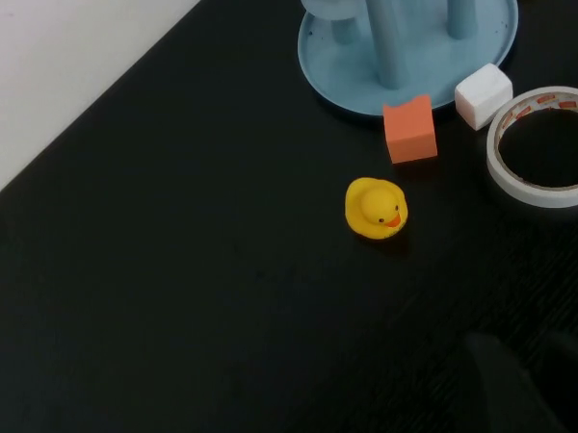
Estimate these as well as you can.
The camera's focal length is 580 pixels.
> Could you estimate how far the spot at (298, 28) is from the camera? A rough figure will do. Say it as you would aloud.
sixty-two centimetres
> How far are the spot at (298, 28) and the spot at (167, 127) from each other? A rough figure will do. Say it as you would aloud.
seventeen centimetres
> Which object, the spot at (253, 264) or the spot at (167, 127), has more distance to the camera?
the spot at (167, 127)
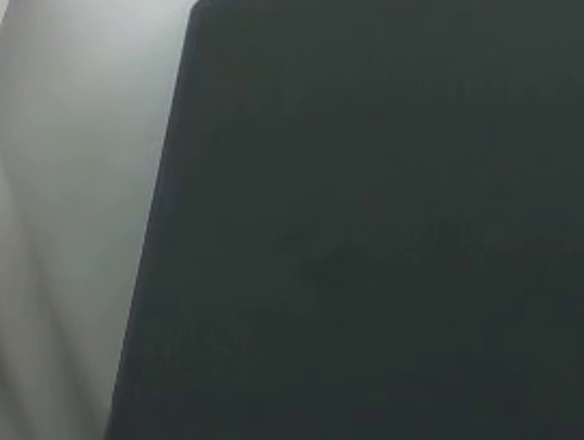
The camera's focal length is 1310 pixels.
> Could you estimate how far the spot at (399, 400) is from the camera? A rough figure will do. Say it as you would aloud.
forty-seven centimetres
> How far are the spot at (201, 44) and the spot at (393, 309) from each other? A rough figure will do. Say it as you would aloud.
twenty-four centimetres
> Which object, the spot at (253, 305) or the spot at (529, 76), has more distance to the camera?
the spot at (529, 76)
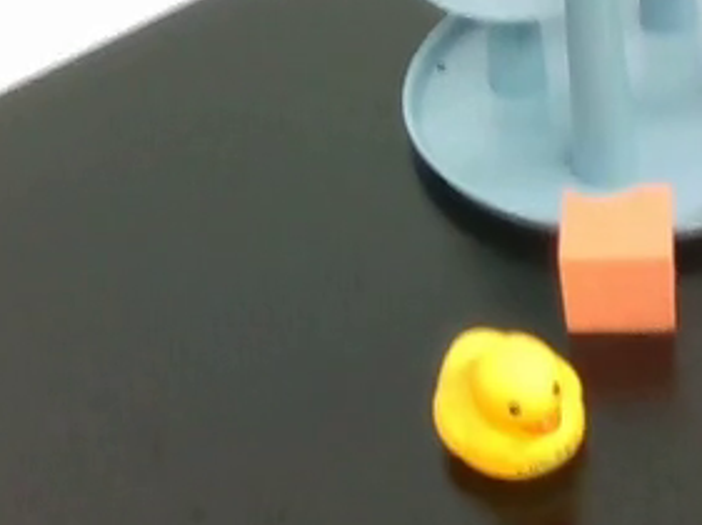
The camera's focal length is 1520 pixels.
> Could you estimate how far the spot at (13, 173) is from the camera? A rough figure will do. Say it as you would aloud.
sixty-eight centimetres
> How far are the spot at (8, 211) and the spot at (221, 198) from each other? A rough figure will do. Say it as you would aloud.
nine centimetres
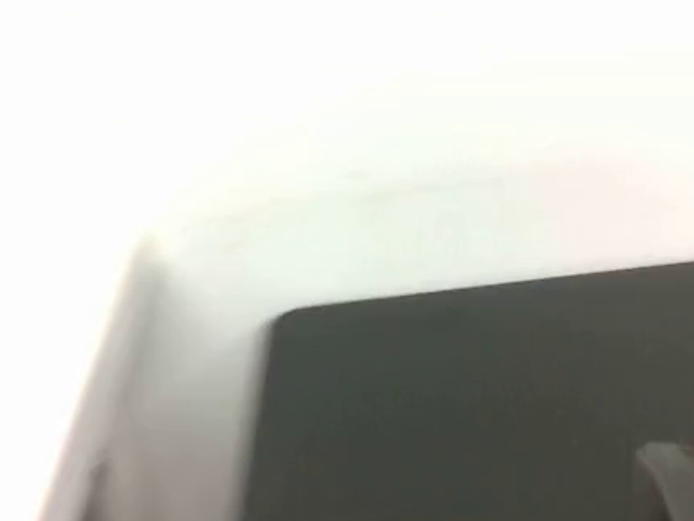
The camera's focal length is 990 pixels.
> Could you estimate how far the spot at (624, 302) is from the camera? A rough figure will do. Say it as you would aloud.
seventy-one centimetres
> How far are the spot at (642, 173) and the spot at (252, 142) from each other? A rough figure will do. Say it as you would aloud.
twenty-eight centimetres
